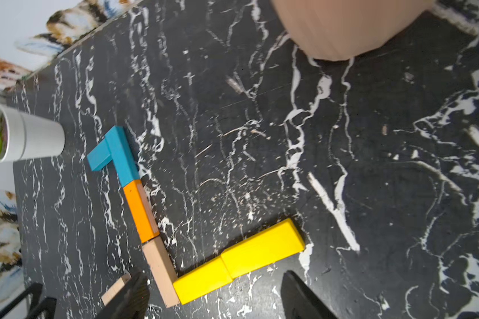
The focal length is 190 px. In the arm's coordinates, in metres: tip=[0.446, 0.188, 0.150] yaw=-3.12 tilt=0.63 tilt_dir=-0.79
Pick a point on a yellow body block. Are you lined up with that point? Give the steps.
Yellow body block: at (277, 243)
Spot straight below the gripper: (270, 217)
Error right in the image ~ 0.011 m
Error up in the image ~ -0.021 m
Image right, in the arm's axes = (cos(yaw), sin(yaw)) = (cos(-3.12), sin(-3.12)) = (-1.000, -0.022)
Image up, in the arm's axes = (-sin(yaw), cos(yaw)) = (0.022, -1.000)
Move = error right * image right + error up * image up = 0.011 * (-1.000, -0.022) + (-0.021) * (0.022, -1.000) = (-0.011, 0.021) m
Goal = tip + move = (0.446, 0.188) + (-0.011, 0.021) = (0.435, 0.209) m
Length of the move = sqrt((-0.011)**2 + 0.021**2) = 0.024 m
Lined up (within 0.02 m)? 0.024 >= 0.02, so no
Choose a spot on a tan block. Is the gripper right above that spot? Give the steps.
Tan block: at (156, 254)
Spot straight below the gripper: (270, 217)
Error right in the image ~ -0.159 m
Error up in the image ~ -0.066 m
Image right, in the arm's axes = (cos(yaw), sin(yaw)) = (cos(-3.12), sin(-3.12)) = (-1.000, -0.022)
Image up, in the arm's axes = (-sin(yaw), cos(yaw)) = (0.022, -1.000)
Move = error right * image right + error up * image up = -0.159 * (-1.000, -0.022) + (-0.066) * (0.022, -1.000) = (0.158, 0.069) m
Goal = tip + move = (0.446, 0.188) + (0.158, 0.069) = (0.604, 0.257) m
Length of the move = sqrt(0.158**2 + 0.069**2) = 0.172 m
Lined up (within 0.02 m)? 0.172 >= 0.02, so no
